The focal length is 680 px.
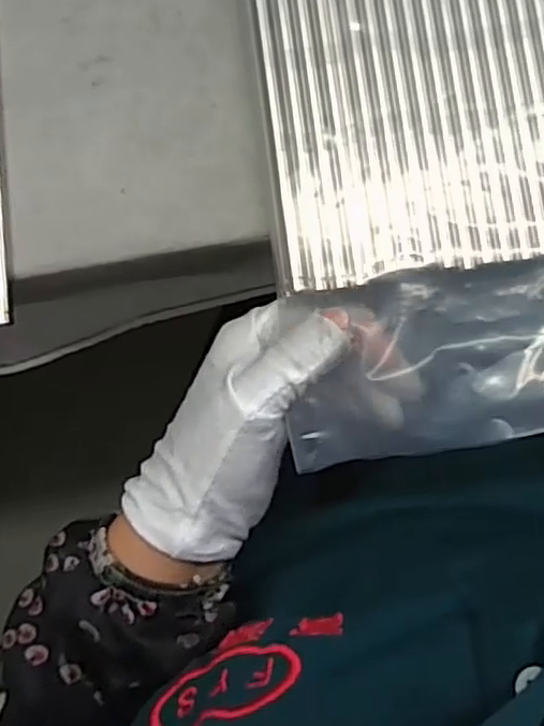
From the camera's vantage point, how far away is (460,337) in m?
0.269

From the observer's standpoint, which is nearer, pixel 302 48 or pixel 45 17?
pixel 302 48

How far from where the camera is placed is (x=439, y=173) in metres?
0.261

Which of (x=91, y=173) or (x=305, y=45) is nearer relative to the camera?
(x=305, y=45)

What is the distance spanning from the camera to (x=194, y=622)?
286 millimetres

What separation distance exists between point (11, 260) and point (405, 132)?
171mm

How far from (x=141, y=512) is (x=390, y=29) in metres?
0.214

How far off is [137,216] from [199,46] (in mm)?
79

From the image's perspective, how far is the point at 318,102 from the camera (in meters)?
0.262

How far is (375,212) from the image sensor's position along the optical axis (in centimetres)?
26.5

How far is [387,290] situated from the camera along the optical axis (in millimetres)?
283

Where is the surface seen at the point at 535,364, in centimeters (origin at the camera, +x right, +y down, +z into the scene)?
(10.5, 0.0, 25.6)

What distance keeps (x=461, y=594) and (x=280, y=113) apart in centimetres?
19.4

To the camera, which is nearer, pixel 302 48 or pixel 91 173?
pixel 302 48

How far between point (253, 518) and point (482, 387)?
0.110 metres

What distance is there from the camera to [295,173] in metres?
0.263

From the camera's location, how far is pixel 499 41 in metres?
0.257

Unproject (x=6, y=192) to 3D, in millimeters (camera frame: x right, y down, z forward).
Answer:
(-107, -74, 302)

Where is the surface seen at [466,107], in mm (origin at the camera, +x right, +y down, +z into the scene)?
(80, -105, 258)

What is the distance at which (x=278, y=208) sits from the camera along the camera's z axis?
26.5 cm

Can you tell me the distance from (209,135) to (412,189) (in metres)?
0.091
